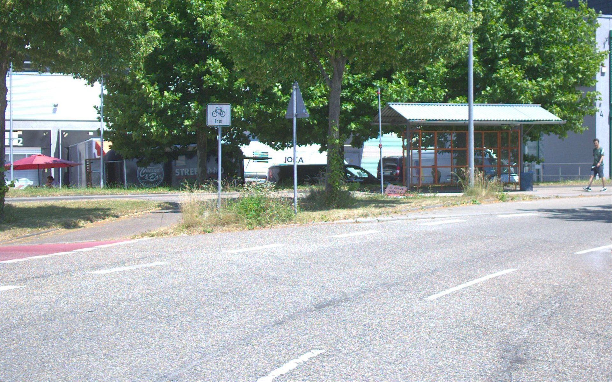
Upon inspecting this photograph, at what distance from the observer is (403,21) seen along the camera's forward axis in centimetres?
2386

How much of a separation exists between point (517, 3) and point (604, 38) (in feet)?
13.7

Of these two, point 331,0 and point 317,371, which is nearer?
point 317,371

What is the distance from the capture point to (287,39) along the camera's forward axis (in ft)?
81.1

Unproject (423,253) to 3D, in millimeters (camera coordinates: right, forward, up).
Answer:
(1821, 16667, -1008)

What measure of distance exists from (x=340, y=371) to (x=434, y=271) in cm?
654

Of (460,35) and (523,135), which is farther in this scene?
(523,135)

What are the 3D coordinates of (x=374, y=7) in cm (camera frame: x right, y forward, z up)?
(151, 2327, 381)

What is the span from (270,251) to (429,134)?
748 inches

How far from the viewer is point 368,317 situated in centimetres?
1056

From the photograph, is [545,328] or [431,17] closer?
[545,328]

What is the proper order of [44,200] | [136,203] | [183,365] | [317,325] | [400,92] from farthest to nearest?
[400,92] > [44,200] > [136,203] > [317,325] > [183,365]

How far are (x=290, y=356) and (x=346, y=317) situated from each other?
2079mm

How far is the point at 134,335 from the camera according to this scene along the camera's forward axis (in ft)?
30.5

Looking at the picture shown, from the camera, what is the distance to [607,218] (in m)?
24.5

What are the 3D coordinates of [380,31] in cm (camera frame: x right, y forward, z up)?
(166, 2362, 334)

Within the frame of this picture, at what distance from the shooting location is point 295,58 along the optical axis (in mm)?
24921

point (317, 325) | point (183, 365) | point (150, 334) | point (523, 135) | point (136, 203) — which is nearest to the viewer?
point (183, 365)

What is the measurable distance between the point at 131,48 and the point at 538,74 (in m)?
18.5

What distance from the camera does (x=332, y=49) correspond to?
2516 centimetres

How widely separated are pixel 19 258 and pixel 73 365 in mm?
8980

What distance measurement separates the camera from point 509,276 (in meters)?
14.1

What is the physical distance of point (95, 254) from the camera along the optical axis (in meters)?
16.7
